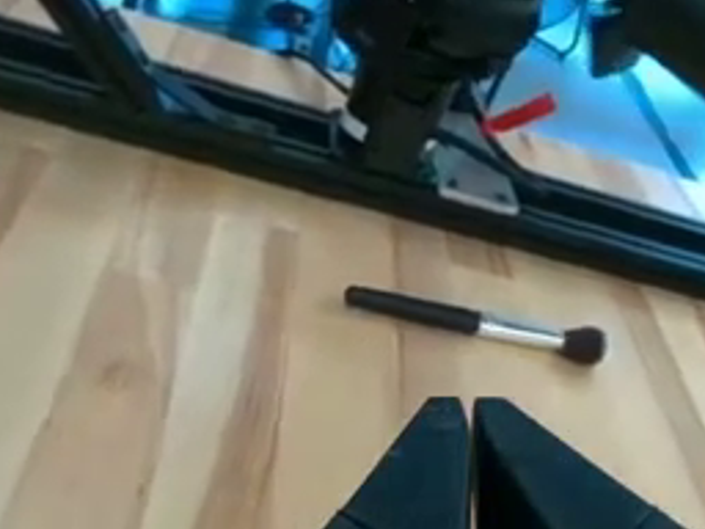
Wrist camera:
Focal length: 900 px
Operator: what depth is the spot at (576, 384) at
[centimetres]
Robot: The camera is 44.4 centimeters from the spot at (576, 384).
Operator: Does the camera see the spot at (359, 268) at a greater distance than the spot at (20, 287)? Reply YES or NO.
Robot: YES
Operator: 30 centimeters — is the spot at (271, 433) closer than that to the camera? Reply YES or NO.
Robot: NO
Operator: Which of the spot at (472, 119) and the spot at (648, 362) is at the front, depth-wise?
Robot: The spot at (648, 362) is in front.
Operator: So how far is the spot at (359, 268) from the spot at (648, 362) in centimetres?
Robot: About 16.7 centimeters apart.
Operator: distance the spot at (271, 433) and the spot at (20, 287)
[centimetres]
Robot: Roughly 12.3 centimeters.
